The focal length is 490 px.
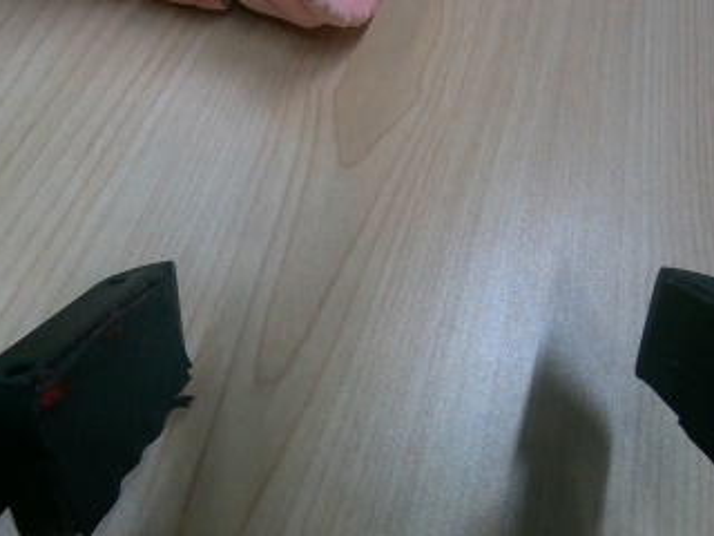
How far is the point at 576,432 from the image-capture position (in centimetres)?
10.2

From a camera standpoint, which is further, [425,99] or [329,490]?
[425,99]

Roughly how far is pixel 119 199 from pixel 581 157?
0.122 metres

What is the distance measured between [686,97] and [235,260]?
0.143 meters

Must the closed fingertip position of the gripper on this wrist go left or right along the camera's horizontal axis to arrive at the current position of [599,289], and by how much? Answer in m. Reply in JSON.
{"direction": "right", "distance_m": 0.047}

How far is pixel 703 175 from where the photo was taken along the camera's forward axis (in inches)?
5.26

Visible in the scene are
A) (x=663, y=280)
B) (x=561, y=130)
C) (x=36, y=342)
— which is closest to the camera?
(x=36, y=342)

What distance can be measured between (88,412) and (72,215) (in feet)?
0.229

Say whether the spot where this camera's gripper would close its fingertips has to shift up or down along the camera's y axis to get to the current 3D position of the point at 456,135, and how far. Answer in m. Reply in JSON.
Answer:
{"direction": "up", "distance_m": 0.044}

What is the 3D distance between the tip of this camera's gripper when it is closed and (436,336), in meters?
0.011

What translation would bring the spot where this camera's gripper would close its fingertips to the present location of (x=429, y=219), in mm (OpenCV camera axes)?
(7, -20, 8)

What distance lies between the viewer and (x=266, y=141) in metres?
0.128

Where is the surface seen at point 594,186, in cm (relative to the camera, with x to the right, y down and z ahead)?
(6.4, -2.2, 12.9)

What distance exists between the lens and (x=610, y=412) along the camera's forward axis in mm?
104

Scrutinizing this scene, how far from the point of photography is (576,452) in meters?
0.100

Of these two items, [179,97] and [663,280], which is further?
[179,97]

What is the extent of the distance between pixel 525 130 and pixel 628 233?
39 mm

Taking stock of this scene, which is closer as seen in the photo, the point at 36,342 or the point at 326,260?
the point at 36,342

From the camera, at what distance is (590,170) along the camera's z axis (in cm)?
13.1

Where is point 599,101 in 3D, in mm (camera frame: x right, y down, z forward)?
(72, -50, 143)

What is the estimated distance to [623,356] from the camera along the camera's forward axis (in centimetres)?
11.0

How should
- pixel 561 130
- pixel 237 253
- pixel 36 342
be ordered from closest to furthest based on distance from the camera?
pixel 36 342
pixel 237 253
pixel 561 130

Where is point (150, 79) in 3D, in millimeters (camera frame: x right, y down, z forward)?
(-57, -52, 135)

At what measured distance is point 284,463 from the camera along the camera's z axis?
0.096 meters

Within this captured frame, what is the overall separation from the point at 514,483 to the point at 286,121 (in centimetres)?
10.3

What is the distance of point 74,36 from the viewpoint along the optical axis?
0.458 ft

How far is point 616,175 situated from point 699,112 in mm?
40
